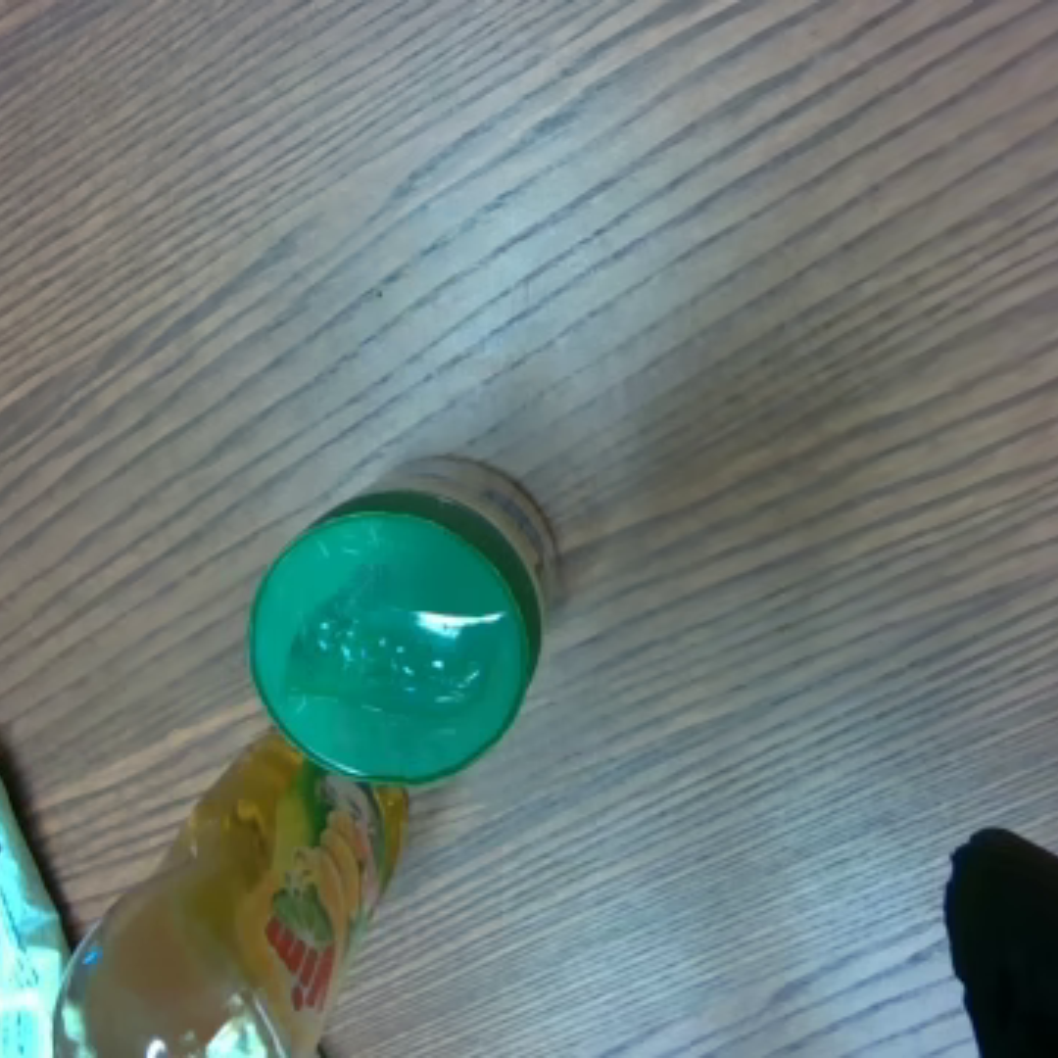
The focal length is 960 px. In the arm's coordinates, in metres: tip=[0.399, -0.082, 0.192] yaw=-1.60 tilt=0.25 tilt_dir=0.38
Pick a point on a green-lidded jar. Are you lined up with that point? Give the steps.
Green-lidded jar: pixel (401, 601)
Spot straight below the gripper: (563, 509)
Offset right in the picture ≈ -0.032 m
Offset up in the picture ≈ -0.006 m
Picture right, in the arm's axes = (cos(yaw), sin(yaw)) = (cos(-1.60), sin(-1.60)) = (-0.029, -1.000)
Picture up, in the arm's axes = (-sin(yaw), cos(yaw)) = (1.000, -0.029)
Move = offset right * picture right + offset up * picture up = -0.032 * (-0.029, -1.000) + (-0.006) * (1.000, -0.029) = (-0.005, 0.032) m
Goal = tip + move = (0.399, -0.082) + (-0.005, 0.032) = (0.394, -0.050) m
Length of the move = sqrt((-0.005)^2 + 0.032^2) = 0.032 m
Lined up (within 0.02 m)? 0.032 >= 0.02, so no
